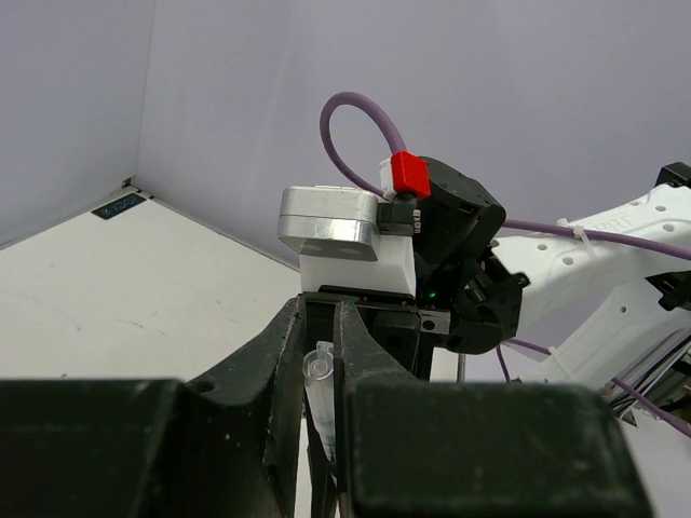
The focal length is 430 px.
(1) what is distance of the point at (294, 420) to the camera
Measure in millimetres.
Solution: Approximately 86 mm.
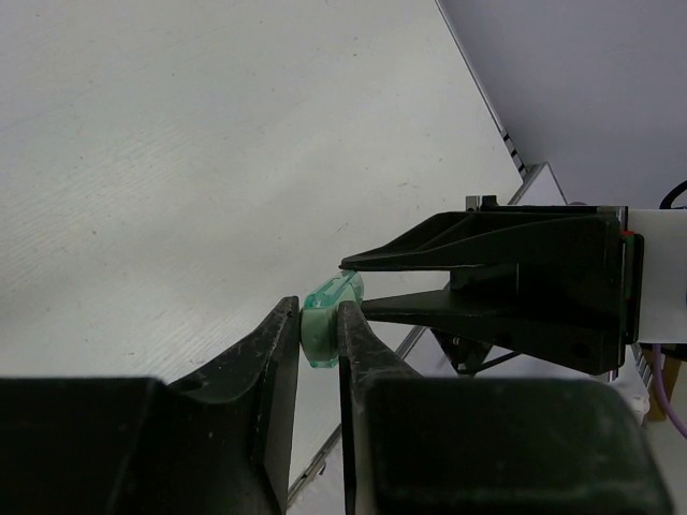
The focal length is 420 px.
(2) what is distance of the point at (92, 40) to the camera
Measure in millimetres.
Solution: Approximately 333 mm.
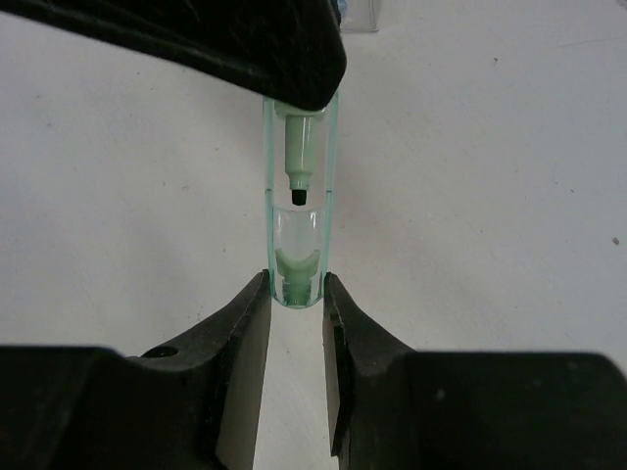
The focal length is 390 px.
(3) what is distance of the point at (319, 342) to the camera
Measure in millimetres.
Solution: Approximately 295 mm.
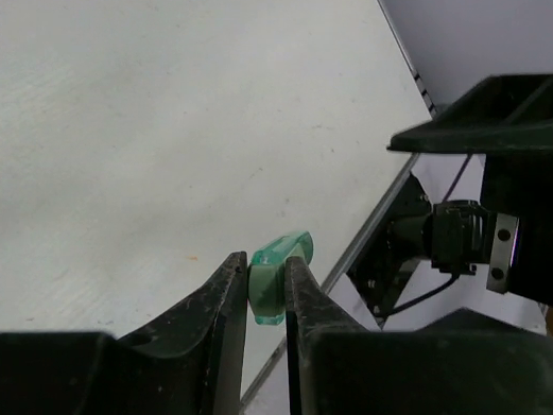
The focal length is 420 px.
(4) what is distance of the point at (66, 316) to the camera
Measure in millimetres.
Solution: Approximately 318 mm.
